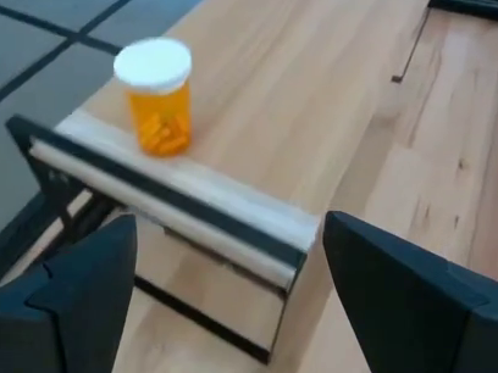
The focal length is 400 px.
- the small bottle @ (153, 65) end-to-end length: 7.5cm
- the small bottle @ (153, 65) width estimate: 3.7cm
- camera-to-small bottle @ (153, 65) distance: 22.8cm
